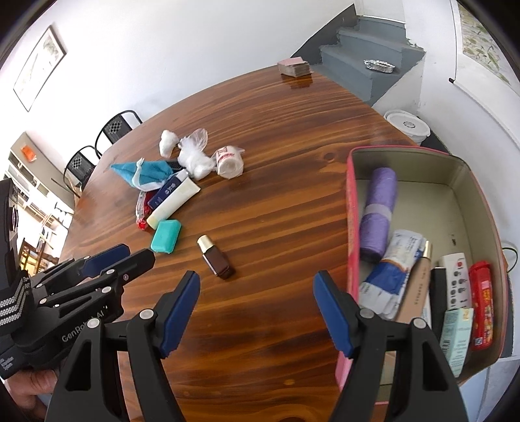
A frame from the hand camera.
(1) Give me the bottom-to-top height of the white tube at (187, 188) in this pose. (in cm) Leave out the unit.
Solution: 2
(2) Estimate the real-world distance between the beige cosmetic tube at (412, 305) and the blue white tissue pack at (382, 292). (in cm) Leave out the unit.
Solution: 4
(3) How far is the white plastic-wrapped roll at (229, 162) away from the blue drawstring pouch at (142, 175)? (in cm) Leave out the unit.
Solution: 16
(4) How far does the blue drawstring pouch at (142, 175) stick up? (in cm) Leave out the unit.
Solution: 8
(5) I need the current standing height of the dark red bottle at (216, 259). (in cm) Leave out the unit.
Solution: 2
